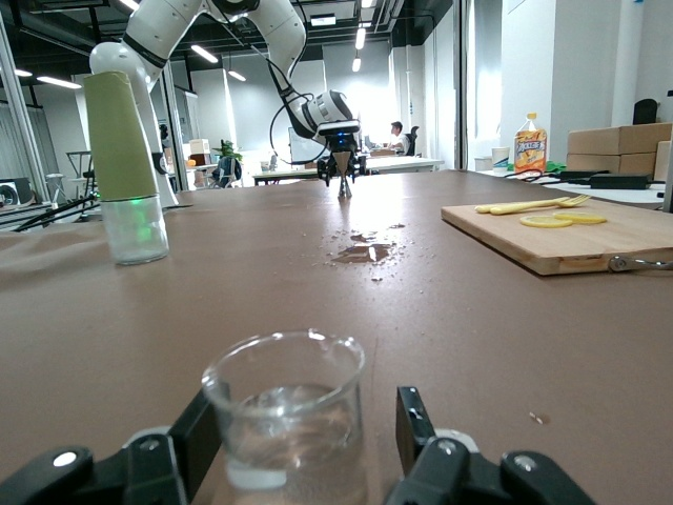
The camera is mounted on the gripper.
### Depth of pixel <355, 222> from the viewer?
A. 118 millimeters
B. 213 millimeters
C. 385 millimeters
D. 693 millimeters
D

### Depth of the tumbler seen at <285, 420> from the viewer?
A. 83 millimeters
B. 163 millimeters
B

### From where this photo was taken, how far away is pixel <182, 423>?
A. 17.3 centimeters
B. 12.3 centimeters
B

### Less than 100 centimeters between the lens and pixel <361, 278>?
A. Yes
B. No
A

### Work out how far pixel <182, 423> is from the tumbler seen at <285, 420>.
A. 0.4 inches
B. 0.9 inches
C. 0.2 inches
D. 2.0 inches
D

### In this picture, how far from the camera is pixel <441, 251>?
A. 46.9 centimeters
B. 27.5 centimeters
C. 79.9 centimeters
A

